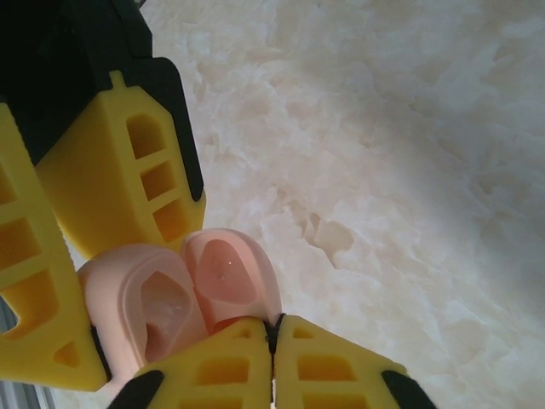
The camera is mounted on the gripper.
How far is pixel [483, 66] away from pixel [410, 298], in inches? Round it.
About 7 in.
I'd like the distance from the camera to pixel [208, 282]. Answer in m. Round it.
About 0.09 m.
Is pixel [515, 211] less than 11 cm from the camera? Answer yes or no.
No.
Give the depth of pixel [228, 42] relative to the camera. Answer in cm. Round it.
About 35 cm.
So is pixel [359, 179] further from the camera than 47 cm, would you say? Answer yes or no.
No.
